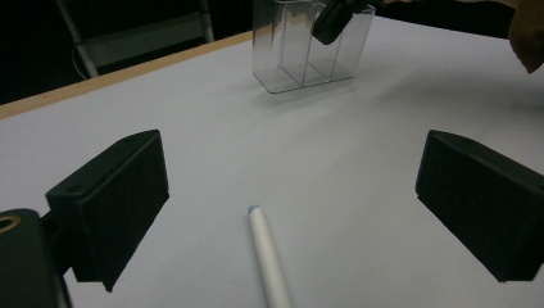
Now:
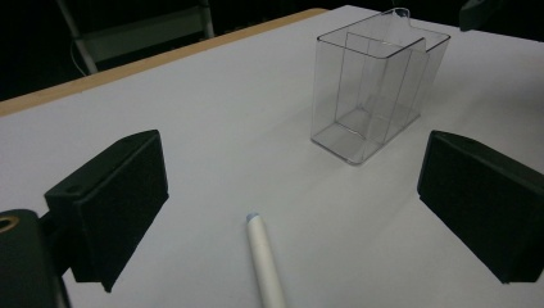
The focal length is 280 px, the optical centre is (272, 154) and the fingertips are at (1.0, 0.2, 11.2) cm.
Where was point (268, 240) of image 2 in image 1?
[269, 231]
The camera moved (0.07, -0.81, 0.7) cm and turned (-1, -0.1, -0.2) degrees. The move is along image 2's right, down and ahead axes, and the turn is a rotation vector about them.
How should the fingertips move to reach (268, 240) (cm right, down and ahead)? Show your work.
Match in image 1: (269, 231)
Lens distortion: small
Corrected for the turn = (269, 231) rotated by (1, 0.1, 0.2) degrees = (269, 226)
Parallax in y = 226 - 240 = -14 px
Pixels from centre = 226 - 154 = 72 px
Depth = (focal length * move down - pixels from centre * move ahead) / parallax = (280 * (-0.81) - 72 * 0.7) / (-14) = (-226.8 - 50.4) / (-14) = -277.2 / (-14) = 19.8 cm
Right of the camera = (x - centre x) * depth / focal length = (268 - 272) * 19.8 / 280 = -0.3 cm
Down from the camera = (y - centre y) * depth / focal length = (240 - 154) * 19.8 / 280 = 6.1 cm
Offset = (right, down, depth) - fingertips = (-0.3, 6.1, 19.8) - (1.0, 0.2, 11.2) = (-1.3, 5.9, 8.6) cm
Between the fingers? no
